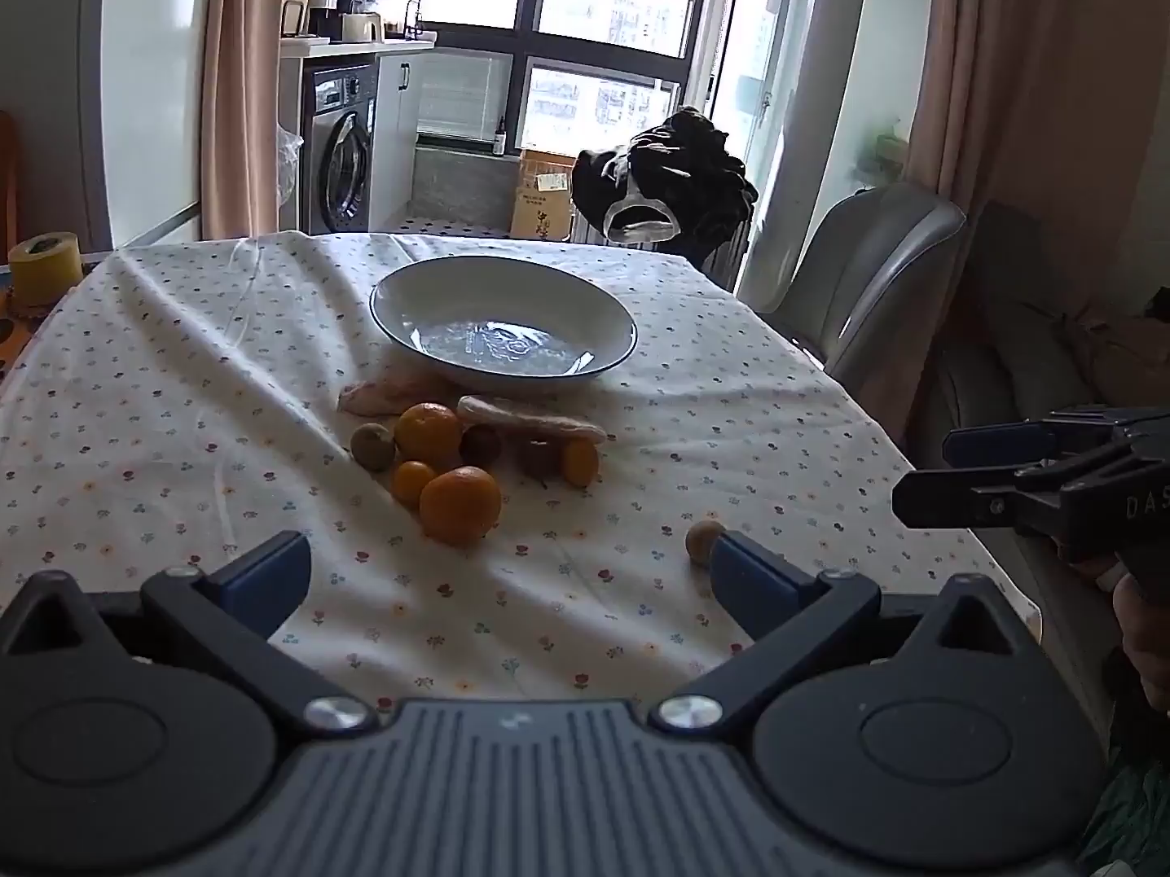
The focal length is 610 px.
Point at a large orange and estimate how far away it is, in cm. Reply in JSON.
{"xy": [463, 501], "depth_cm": 29.6}
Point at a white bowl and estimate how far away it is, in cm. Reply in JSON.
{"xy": [503, 324], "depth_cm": 51.3}
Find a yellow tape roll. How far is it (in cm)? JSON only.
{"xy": [46, 261], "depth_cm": 44.1}
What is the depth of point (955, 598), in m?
0.071
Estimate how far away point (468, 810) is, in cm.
4.6
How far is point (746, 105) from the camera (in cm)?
182.5
